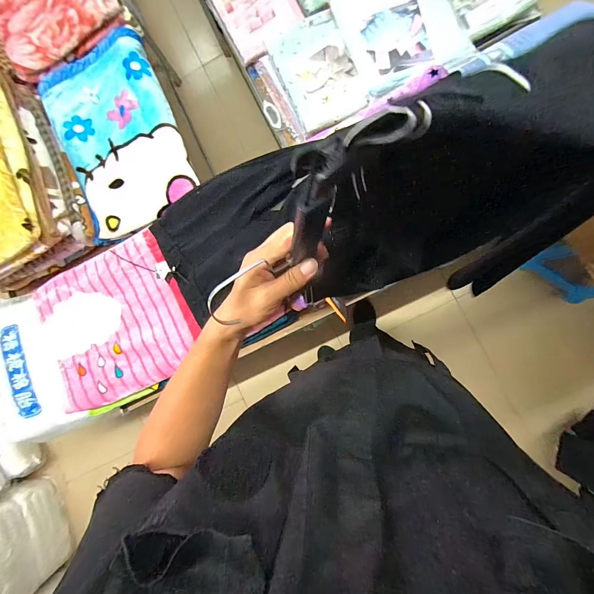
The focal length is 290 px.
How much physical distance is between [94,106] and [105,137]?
4.39 inches

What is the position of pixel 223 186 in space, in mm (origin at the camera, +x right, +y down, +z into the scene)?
(-203, -302, 810)

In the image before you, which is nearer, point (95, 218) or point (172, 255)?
point (172, 255)

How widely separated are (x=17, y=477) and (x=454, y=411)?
2293 millimetres

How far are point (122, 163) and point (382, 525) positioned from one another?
130.4 centimetres

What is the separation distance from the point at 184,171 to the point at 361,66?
0.686 meters

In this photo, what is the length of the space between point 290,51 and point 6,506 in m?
2.421

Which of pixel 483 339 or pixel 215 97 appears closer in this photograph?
pixel 483 339

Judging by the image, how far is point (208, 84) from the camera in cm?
167.7

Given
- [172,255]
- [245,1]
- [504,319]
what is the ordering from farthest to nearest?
[504,319] > [245,1] > [172,255]

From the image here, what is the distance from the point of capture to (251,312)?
1.053ft

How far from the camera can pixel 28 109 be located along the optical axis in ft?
3.544

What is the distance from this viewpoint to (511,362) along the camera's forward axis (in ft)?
4.335

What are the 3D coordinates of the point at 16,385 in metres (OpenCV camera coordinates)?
(-1.088, 0.344, 1.143)

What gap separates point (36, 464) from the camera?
1666mm

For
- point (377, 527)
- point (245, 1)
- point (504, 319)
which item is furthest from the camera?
point (504, 319)

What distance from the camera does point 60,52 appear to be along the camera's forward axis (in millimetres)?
1063

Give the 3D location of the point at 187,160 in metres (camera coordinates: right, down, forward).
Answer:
(-0.402, -0.499, 1.081)

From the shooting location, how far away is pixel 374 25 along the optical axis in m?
0.904

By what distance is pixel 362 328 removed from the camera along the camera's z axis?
1.478m

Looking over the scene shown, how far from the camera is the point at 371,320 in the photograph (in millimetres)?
1487

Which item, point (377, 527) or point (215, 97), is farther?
point (215, 97)

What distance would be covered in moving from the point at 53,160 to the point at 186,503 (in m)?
1.379
